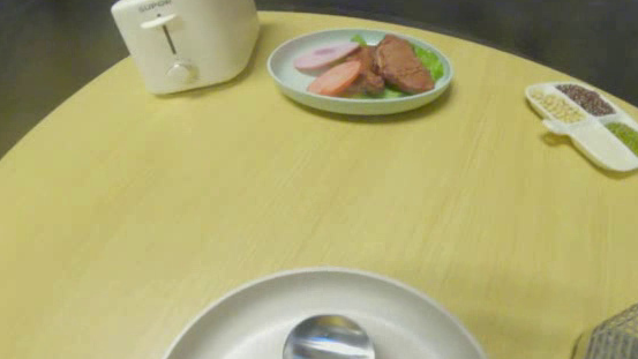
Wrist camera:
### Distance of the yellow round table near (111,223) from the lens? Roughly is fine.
roughly 32 centimeters

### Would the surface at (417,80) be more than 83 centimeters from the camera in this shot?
no

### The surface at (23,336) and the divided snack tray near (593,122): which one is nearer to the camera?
the surface at (23,336)

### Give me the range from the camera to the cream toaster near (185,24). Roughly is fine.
roughly 36 centimeters

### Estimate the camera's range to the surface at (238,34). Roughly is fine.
roughly 43 centimeters

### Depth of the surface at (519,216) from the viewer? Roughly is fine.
roughly 29 centimeters

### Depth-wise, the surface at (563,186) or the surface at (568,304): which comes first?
the surface at (568,304)

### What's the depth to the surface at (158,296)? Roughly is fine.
roughly 26 centimeters

